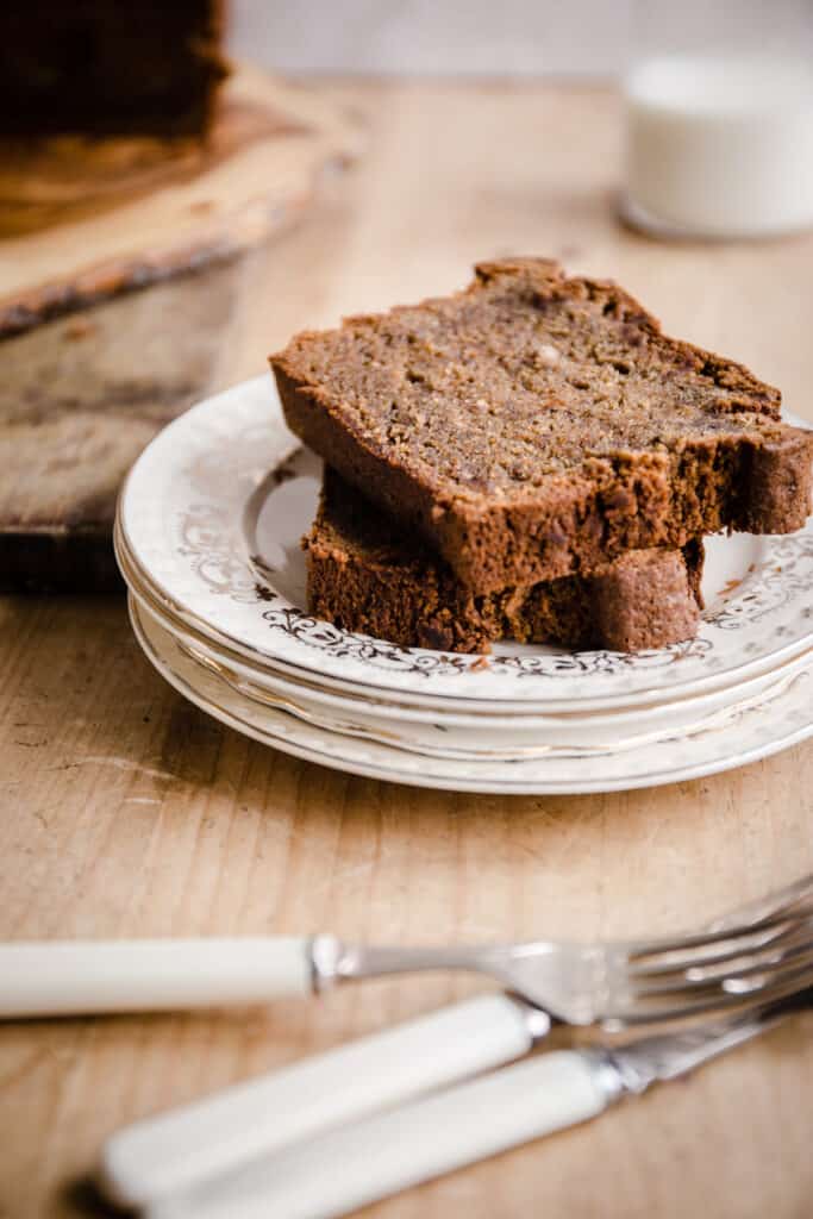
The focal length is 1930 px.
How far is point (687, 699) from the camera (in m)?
0.41
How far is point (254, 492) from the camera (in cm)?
51.3
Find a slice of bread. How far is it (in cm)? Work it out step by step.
Location: (470, 621)
Endpoints: (310, 567), (698, 618)
Size in pixels = sqrt((698 - 310)^2 + (618 - 567)^2) = 391 px
Physical size ≈ 9.0 cm
Distance = focal length * physical size / size in pixels = 1930 * 9.0 / 391 = 44.4 cm
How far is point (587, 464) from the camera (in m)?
0.45
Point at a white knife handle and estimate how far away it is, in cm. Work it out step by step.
Location: (312, 1098)
Endpoints: (100, 1177), (536, 1013)
Size in pixels = sqrt((536 - 100)^2 + (1177 - 1013)^2) = 466 px
Physical size ≈ 8.3 cm
Distance = focal length * physical size / size in pixels = 1930 * 8.3 / 466 = 34.4 cm
